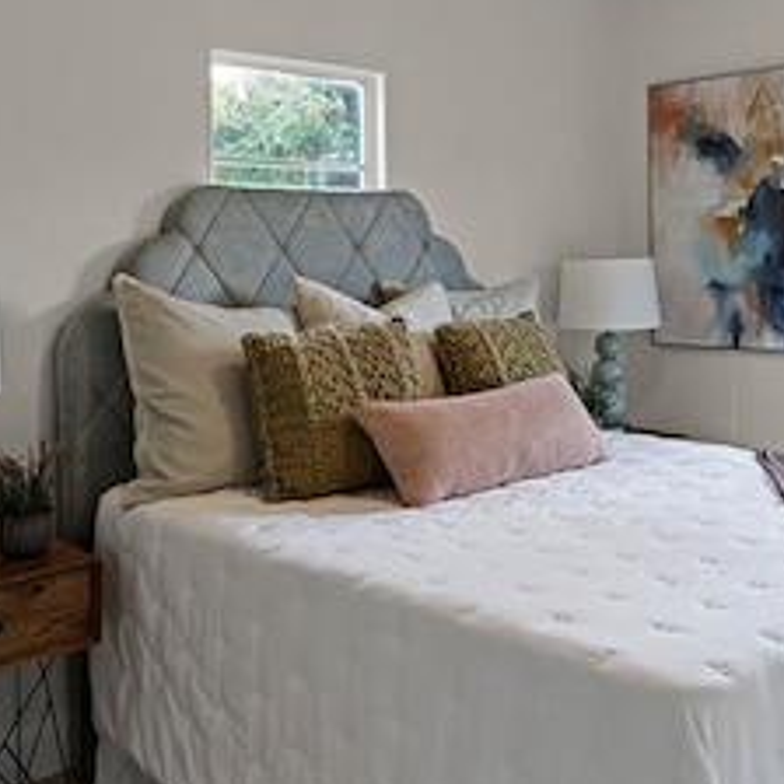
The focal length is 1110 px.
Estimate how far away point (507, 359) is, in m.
3.21
